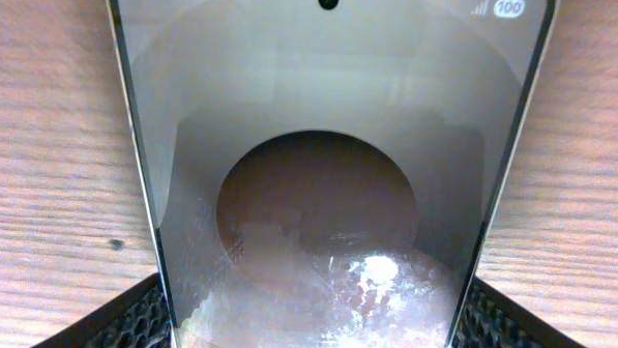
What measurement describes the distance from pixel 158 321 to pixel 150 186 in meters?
0.037

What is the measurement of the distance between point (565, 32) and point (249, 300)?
0.102 meters

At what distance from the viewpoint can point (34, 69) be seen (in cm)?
8.0

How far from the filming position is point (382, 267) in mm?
91

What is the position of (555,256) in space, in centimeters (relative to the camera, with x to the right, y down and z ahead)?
(7.3, 2.4, 9.8)

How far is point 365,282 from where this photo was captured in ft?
0.305

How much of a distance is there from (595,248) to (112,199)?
14.0 centimetres

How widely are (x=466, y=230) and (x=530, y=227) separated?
0.069 feet

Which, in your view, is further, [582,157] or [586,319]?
[586,319]

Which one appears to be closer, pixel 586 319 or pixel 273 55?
pixel 273 55

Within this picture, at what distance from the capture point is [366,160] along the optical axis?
0.082 metres

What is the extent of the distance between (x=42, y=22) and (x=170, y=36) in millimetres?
30

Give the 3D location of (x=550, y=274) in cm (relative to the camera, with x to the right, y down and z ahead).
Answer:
(7.4, 3.1, 10.0)

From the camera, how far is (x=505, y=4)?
6.9 cm

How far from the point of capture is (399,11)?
0.226 ft

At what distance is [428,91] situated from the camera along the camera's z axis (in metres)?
0.075

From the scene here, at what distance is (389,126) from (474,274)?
51mm

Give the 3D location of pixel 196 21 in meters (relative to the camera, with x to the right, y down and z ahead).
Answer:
(-0.024, -0.032, 0.071)

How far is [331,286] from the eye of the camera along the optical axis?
3.68 inches

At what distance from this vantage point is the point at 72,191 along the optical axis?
0.094 meters
